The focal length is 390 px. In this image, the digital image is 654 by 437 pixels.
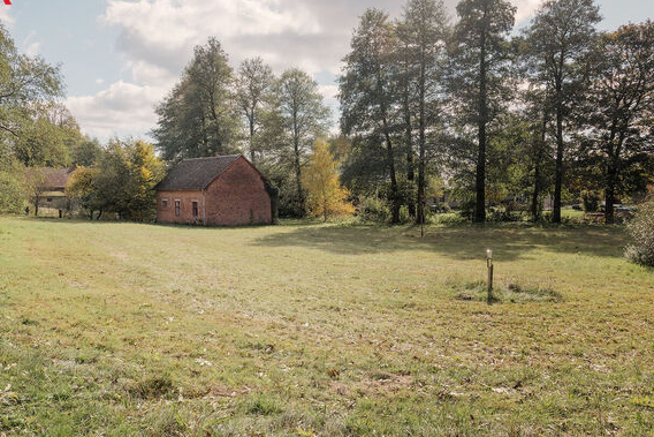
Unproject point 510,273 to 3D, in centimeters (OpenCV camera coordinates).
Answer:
(580, 177, 1272)

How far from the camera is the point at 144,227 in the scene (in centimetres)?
2766

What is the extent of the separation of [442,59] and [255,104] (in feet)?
85.8

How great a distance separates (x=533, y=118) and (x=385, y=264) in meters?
21.5

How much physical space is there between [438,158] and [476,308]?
22353 mm

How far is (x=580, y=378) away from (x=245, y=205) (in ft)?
105

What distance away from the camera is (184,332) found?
258 inches

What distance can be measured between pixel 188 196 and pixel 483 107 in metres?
24.7

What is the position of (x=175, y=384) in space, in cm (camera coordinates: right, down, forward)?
(-189, 205, 467)

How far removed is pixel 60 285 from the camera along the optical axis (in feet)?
28.6

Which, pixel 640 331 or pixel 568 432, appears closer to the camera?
pixel 568 432

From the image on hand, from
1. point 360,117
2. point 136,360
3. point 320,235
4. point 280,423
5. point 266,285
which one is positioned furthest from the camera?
point 360,117

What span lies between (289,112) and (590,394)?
41.4m

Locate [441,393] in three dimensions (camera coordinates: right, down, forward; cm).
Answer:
(144, 223, 499)

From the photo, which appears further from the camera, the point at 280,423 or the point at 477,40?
the point at 477,40

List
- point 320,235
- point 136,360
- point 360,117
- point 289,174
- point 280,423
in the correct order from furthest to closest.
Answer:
point 289,174, point 360,117, point 320,235, point 136,360, point 280,423

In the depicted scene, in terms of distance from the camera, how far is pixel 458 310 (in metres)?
8.80

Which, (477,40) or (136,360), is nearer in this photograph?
(136,360)

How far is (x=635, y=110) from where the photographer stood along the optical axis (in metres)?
28.6

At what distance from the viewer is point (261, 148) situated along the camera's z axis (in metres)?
44.6

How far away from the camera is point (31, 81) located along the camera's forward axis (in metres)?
20.3

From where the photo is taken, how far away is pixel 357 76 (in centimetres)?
3203

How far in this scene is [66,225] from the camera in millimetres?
24623
